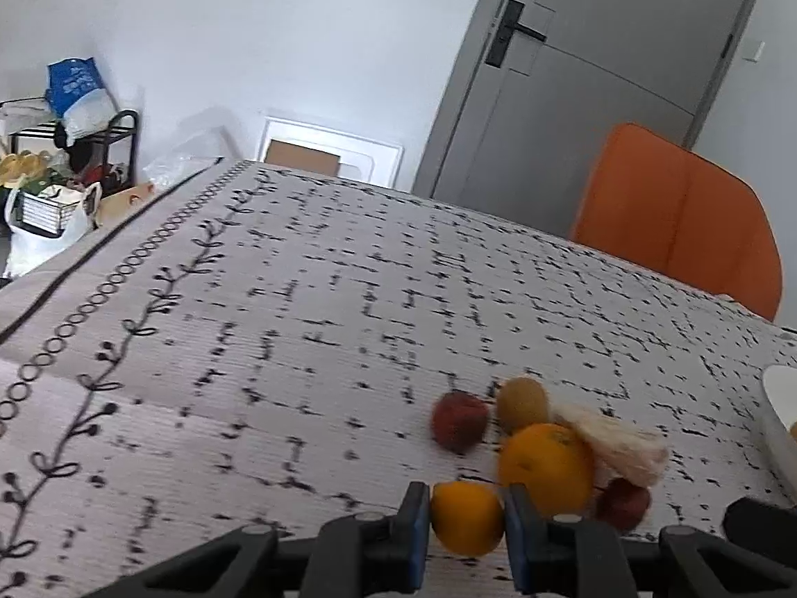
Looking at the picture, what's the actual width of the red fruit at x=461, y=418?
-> 2.3 cm
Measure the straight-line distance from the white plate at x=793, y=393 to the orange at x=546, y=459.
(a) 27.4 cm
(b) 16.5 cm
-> (a) 27.4 cm
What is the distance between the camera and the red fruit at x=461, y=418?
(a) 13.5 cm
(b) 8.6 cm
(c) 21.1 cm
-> (c) 21.1 cm
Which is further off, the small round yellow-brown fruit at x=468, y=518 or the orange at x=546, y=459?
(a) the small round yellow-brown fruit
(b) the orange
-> (b) the orange
